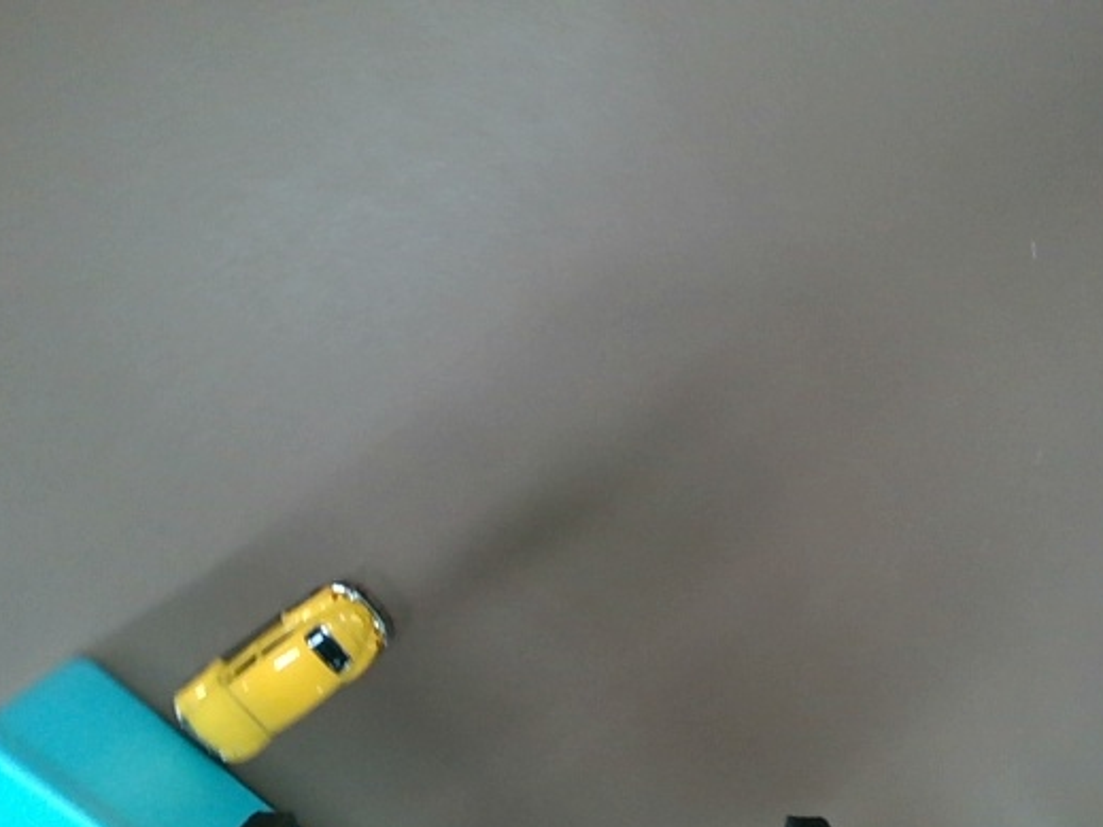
**Question:** I'd like the real length of the yellow beetle car, please. (Unit: inches) Leave out the unit.
**Answer:** 4.2

**Question:** Is the yellow beetle car's width bigger than 3.5 in? True or false?
**Answer:** False.

